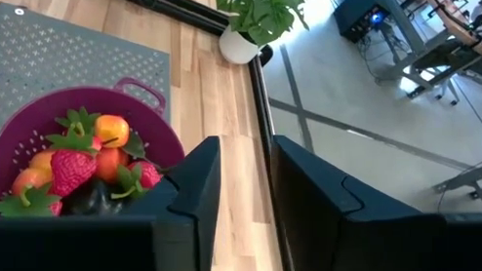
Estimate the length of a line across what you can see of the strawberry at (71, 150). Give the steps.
Physical span ≈ 4.6 cm
Endpoints: (69, 130), (75, 188)
Span in the image = √((75 - 69)² + (188 - 130)²) = 58 px
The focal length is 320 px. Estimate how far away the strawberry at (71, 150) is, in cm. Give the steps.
Distance from the camera = focal length × physical span / span in the image = 320 × 4.6 / 58 = 25.4 cm
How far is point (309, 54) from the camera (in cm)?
304.1
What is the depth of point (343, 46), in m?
3.55
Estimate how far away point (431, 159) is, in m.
3.06
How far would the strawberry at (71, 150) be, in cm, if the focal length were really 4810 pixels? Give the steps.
Distance from the camera = focal length × physical span / span in the image = 4810 × 4.6 / 58 = 381.5 cm
